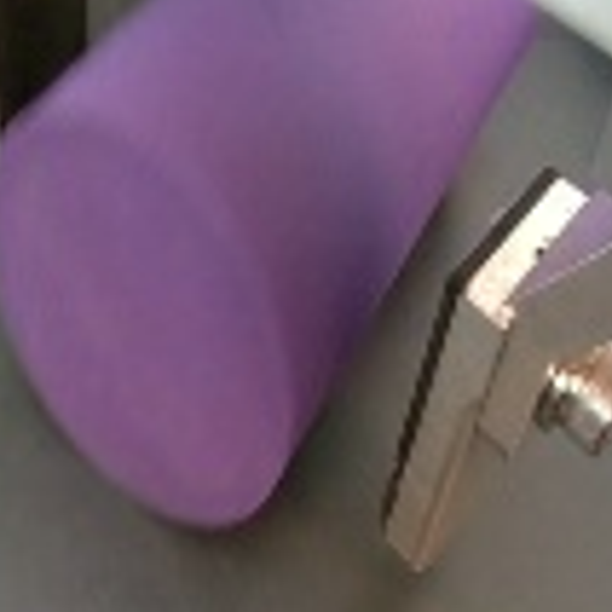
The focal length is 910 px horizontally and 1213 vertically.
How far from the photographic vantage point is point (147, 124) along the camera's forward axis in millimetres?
105

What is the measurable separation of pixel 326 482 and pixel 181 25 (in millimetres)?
58

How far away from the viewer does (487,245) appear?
4.50 inches

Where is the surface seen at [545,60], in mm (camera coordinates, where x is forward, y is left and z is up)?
(228, -54, 42)

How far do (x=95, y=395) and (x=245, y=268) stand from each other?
3.6cm

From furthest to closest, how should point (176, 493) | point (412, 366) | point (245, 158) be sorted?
point (412, 366), point (176, 493), point (245, 158)

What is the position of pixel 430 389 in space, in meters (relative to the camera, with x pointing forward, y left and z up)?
(0.118, -0.015, -0.008)

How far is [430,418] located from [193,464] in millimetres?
32

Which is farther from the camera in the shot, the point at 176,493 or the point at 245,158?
the point at 176,493

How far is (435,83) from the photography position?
142 millimetres

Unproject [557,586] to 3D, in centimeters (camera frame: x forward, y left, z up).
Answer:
(14.6, -3.9, -3.3)

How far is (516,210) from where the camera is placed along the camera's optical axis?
0.376 ft

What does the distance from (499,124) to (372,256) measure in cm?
9.9

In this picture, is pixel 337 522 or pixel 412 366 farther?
pixel 412 366

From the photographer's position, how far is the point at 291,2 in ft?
0.433

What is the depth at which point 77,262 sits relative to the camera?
0.385 feet

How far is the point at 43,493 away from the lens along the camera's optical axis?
133 mm

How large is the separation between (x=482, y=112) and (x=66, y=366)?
0.073 metres

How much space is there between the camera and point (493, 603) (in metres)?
0.141

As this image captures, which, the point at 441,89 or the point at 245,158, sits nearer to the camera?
the point at 245,158

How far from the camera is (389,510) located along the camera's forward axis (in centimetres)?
13.3

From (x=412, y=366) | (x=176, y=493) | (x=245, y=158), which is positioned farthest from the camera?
(x=412, y=366)
